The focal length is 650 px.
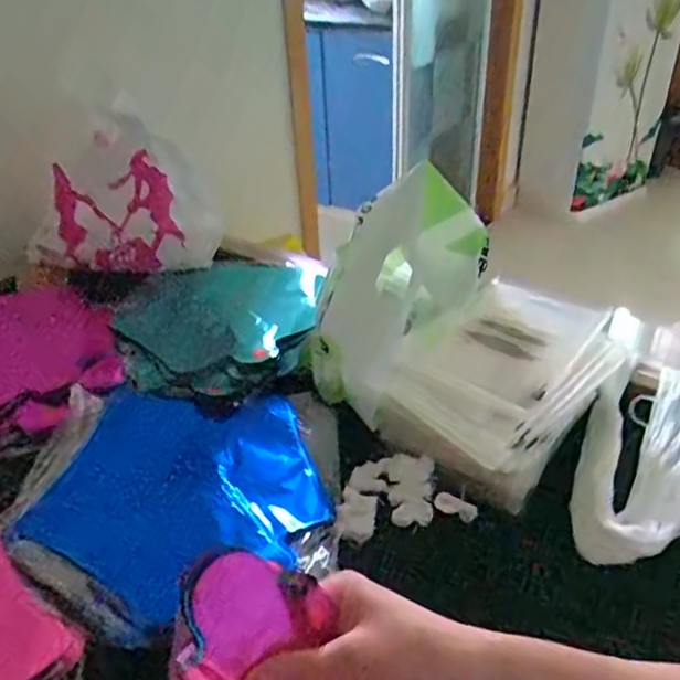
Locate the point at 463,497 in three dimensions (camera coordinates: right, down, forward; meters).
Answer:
(0.100, 0.127, 0.528)

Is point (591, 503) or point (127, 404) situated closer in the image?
point (591, 503)

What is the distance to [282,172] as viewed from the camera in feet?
5.45

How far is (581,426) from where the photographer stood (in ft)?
1.77

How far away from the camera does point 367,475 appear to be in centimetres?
55.7

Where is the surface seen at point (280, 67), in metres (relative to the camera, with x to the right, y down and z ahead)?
(-0.130, -0.599, 1.435)

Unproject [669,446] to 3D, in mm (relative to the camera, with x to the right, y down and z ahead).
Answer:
(292, 94, 577)

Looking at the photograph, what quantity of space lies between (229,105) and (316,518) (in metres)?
1.26

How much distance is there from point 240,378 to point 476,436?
0.822ft

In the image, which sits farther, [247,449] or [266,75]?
[266,75]

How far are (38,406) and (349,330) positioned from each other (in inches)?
11.90

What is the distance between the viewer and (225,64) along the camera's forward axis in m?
1.45

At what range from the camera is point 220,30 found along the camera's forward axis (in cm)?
139.3

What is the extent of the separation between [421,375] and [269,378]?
6.25 inches

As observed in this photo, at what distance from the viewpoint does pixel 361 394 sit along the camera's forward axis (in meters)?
0.57

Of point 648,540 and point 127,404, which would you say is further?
point 127,404

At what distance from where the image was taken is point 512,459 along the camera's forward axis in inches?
20.19

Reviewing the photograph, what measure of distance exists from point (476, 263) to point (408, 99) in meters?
1.84

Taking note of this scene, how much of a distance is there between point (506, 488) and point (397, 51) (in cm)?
209.3

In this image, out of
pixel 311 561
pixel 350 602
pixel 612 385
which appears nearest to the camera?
pixel 350 602

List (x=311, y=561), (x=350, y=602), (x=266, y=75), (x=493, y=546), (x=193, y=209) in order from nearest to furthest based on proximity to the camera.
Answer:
(x=350, y=602) < (x=311, y=561) < (x=493, y=546) < (x=193, y=209) < (x=266, y=75)

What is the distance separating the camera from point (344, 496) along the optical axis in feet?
1.76

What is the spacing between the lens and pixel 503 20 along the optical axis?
8.294 ft
